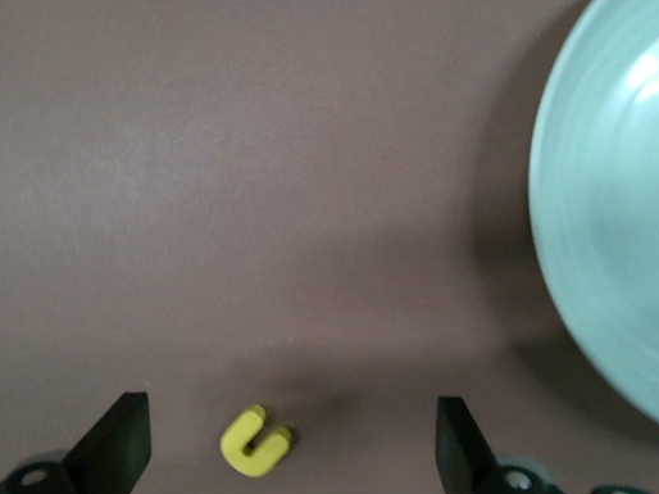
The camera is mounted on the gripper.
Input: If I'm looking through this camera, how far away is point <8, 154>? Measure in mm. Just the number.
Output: 207
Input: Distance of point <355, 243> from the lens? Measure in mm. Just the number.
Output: 203
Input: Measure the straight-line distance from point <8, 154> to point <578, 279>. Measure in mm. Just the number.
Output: 235
